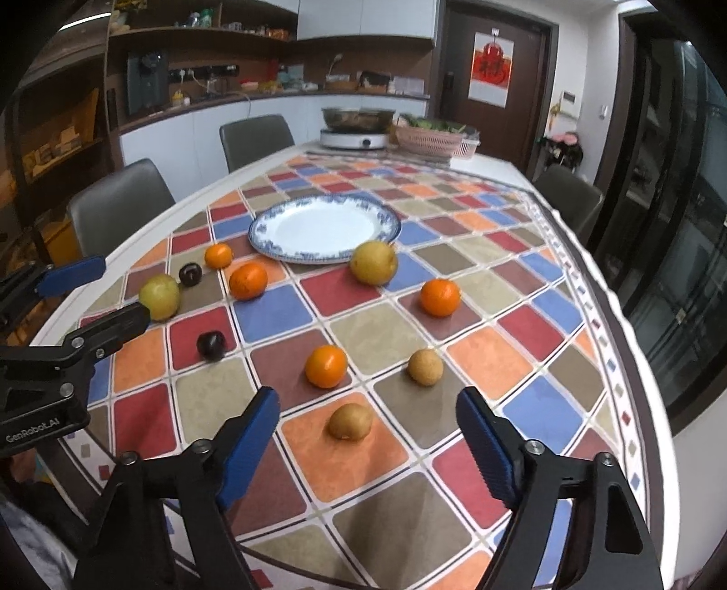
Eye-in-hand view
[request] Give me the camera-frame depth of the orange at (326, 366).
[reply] 19.6 centimeters
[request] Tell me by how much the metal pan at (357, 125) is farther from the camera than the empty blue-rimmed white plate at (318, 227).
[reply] 37.0 centimeters
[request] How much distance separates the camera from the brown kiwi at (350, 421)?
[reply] 16.9 centimeters
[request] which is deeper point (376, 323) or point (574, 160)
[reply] point (574, 160)
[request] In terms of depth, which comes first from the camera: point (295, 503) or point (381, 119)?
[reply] point (295, 503)
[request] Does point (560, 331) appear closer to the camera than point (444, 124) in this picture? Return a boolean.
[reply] true
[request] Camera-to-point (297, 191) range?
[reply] 51.2 centimeters
